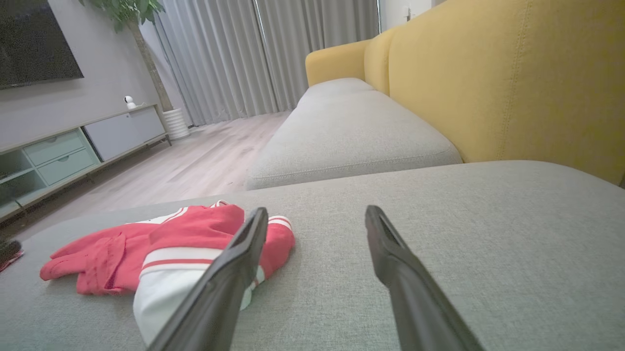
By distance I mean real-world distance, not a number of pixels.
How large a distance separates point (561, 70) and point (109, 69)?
350.5cm

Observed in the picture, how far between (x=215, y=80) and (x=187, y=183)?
2538 millimetres

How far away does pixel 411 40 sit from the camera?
38.51 inches

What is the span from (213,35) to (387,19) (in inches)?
90.17

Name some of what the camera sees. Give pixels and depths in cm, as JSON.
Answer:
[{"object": "garment", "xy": [161, 249], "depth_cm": 19.1}]

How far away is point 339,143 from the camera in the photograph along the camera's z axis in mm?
647

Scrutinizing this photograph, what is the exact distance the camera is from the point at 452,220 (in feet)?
0.861

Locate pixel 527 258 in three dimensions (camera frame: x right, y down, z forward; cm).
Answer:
(19.0, 7.3, 20.1)

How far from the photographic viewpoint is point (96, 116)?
7.785ft

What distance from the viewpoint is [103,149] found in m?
2.033

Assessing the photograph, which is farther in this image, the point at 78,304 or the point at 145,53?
the point at 145,53

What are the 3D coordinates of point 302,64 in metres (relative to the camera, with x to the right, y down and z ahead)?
(-0.142, -1.524, 3.455)

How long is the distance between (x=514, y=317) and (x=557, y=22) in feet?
1.588

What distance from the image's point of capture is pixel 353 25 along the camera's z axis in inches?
127.23

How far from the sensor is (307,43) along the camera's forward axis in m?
3.352

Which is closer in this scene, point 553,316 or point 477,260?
point 553,316

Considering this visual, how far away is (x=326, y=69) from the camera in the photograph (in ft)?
8.658

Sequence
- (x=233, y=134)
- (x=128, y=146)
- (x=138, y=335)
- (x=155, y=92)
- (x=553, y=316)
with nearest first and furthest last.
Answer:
(x=553, y=316)
(x=138, y=335)
(x=128, y=146)
(x=233, y=134)
(x=155, y=92)
